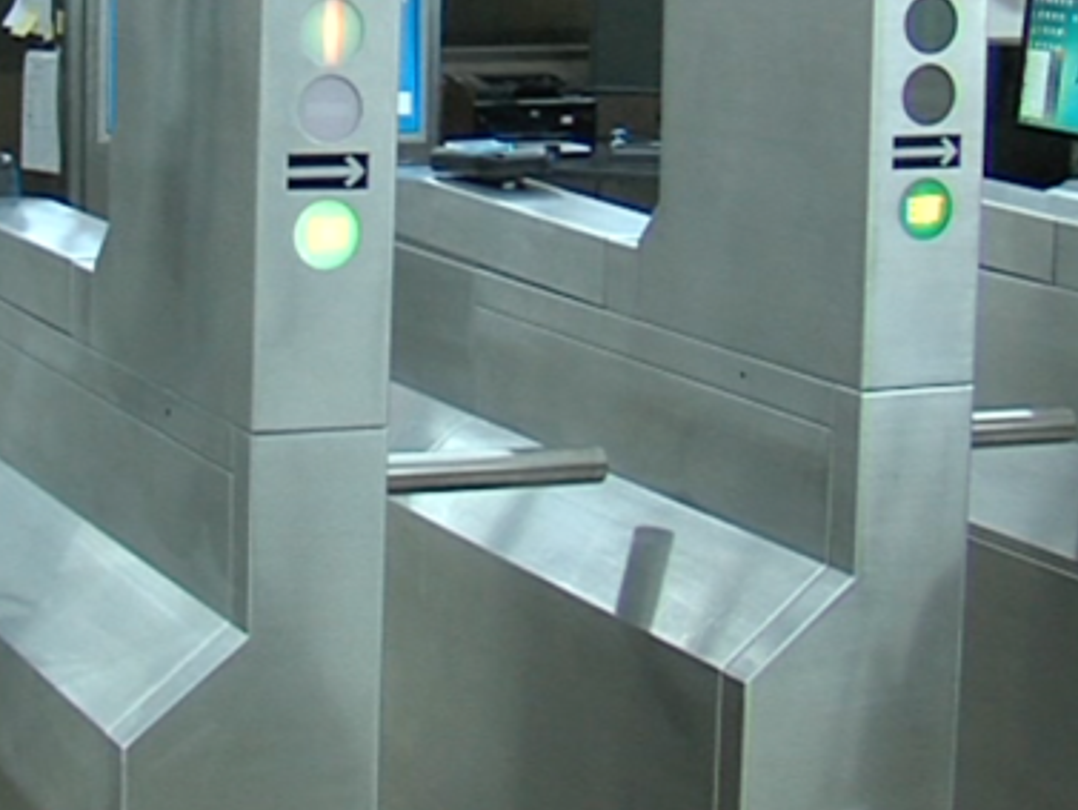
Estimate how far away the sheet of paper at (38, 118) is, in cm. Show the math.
Edges: (41, 48), (41, 174)
True size ≈ 21.7 cm
Apparent size = 174 − 48 = 126 px
Focal length ≈ 2700 px
Depth = focal length × true size / apparent size = 2700 × 21.7 / 126 = 465.0 cm
